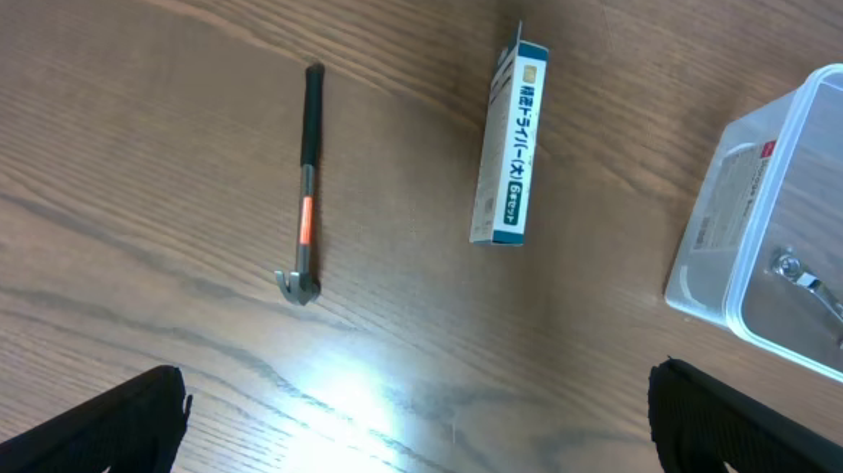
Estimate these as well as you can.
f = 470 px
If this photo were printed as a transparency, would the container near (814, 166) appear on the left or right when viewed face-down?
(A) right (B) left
B

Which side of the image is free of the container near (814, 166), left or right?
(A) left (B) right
A

